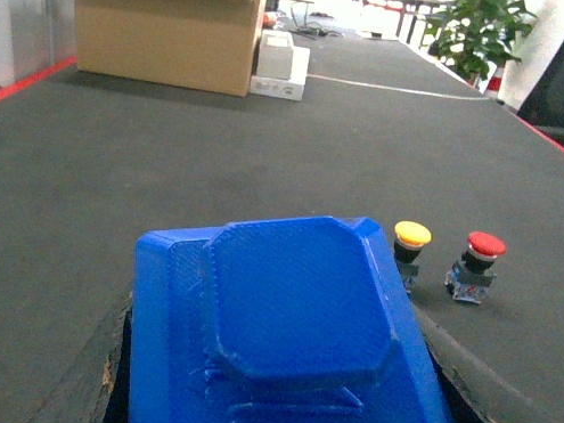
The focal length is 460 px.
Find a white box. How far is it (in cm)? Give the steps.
Location: (277, 43)
Edges: (258, 52), (293, 56)
Size in the image = √((293 - 258)² + (56 - 52)²) = 35 px
Actual size ≈ 8.9 cm
Distance = focal length × actual size / size in the image = 460 × 8.9 / 35 = 117.0 cm
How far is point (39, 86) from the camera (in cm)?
108.0
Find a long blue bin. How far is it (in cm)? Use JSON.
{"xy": [277, 341], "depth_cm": 6.3}
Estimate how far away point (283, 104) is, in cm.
116.2
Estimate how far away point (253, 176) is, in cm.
77.9
